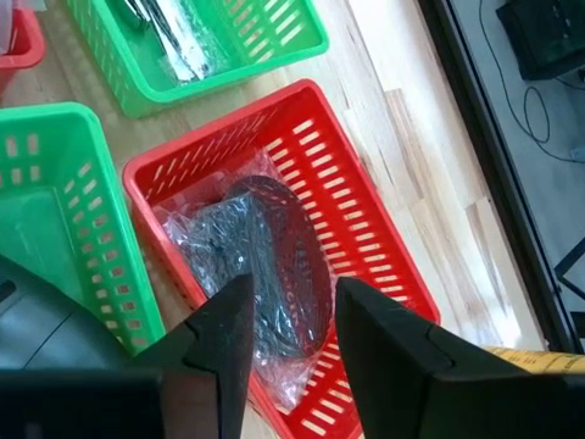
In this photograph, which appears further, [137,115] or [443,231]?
[443,231]

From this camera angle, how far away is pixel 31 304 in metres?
0.129

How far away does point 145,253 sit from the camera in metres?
0.186

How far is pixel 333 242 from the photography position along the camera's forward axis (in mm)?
241

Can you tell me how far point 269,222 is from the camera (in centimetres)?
19.1

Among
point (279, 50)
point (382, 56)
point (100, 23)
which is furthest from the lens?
point (382, 56)

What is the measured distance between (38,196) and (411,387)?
17.2 centimetres

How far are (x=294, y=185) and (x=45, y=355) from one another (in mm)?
154

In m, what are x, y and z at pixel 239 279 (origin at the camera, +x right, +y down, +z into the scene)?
(-0.014, 0.016, 0.101)

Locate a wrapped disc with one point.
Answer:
(257,268)

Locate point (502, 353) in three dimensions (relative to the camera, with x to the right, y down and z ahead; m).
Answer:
(0.146, 0.094, 0.288)

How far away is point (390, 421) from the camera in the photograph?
0.073 m

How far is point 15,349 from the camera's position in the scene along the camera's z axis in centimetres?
12.1

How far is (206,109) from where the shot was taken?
9.03 inches

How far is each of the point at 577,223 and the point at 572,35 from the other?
3.410ft

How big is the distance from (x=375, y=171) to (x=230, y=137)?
147mm

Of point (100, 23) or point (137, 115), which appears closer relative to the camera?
point (100, 23)

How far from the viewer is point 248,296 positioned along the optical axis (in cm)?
8.9
